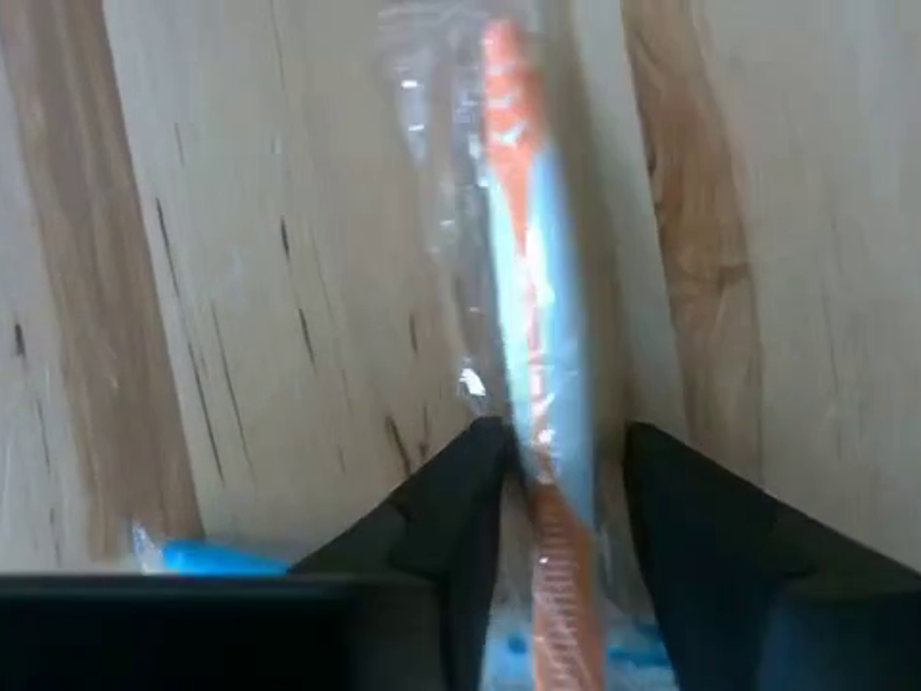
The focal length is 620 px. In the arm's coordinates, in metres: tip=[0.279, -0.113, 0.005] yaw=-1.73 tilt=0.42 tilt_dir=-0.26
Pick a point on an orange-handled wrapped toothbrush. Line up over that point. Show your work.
Orange-handled wrapped toothbrush: pixel (520, 329)
Where the gripper would land: (562, 459)
Gap right in the picture ≈ -0.008 m
Gap up in the picture ≈ 0.021 m
Picture right, in the arm's axes = (cos(yaw), sin(yaw)) = (cos(-1.73), sin(-1.73)) = (-0.159, -0.987)
Picture up, in the arm's axes = (-sin(yaw), cos(yaw)) = (0.987, -0.159)
Move = gap right × picture right + gap up × picture up = -0.008 × (-0.159, -0.987) + 0.021 × (0.987, -0.159) = (0.022, 0.005) m
Target = tip + move = (0.279, -0.113) + (0.022, 0.005) = (0.301, -0.108) m
Distance to move = √(0.022² + 0.005²) = 0.023 m
Lined up before the move (within 0.02 m)? 0.023 ≥ 0.02, so no
